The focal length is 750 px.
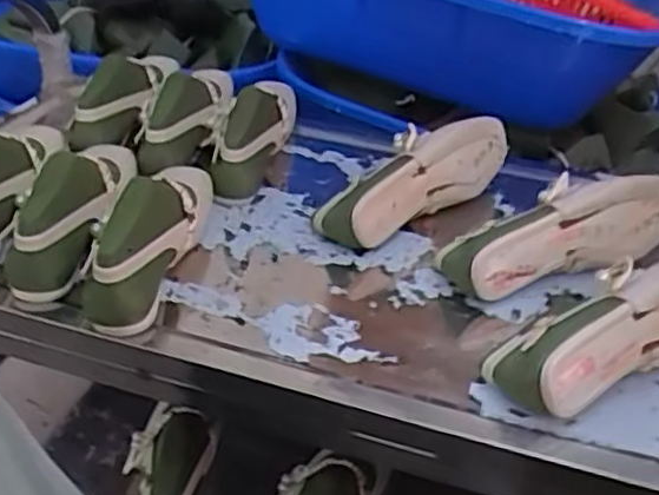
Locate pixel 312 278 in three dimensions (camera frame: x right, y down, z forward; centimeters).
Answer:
(-1.5, 2.9, 69.5)

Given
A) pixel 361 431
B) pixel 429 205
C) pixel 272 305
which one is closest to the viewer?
pixel 361 431

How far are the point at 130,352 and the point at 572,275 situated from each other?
39.3cm

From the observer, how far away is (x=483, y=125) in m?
0.79

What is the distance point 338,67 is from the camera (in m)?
1.07

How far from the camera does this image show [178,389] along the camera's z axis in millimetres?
607

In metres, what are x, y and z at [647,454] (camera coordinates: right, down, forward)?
(0.222, 0.144, 0.528)

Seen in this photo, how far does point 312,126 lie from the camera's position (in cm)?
100.9

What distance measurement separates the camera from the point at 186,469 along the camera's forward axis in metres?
0.78

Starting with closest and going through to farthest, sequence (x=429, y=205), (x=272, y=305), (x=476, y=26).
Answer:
1. (x=272, y=305)
2. (x=429, y=205)
3. (x=476, y=26)

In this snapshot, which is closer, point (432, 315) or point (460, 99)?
point (432, 315)

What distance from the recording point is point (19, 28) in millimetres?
1225

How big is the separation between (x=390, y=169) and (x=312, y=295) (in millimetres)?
151

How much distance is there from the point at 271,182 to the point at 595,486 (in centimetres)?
49.7

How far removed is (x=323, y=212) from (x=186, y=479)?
30.8 centimetres

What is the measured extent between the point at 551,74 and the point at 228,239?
0.45 metres

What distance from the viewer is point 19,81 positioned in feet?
3.83

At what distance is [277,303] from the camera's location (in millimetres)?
663

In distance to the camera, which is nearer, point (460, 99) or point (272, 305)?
point (272, 305)

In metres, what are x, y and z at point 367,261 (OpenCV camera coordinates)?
(0.036, 0.013, 0.717)

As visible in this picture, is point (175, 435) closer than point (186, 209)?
No

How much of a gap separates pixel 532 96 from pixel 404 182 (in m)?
0.34

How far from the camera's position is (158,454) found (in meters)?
0.78
